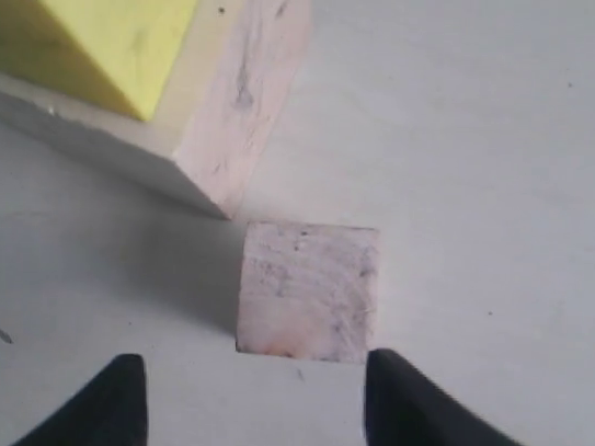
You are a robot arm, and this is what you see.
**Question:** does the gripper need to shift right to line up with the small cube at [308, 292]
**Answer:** Yes.

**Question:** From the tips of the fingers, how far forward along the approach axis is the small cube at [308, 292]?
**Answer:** 39 mm.

